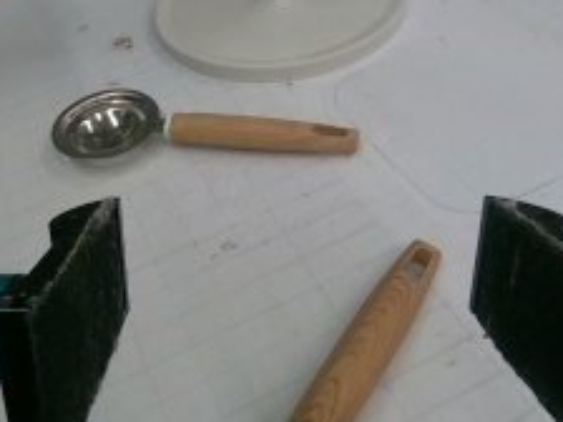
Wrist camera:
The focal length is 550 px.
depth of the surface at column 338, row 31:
411 mm.
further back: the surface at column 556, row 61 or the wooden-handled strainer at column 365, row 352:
The surface at column 556, row 61.
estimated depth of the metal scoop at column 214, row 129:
341 mm.
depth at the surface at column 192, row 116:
346 mm.
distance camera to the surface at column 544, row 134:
339 mm.
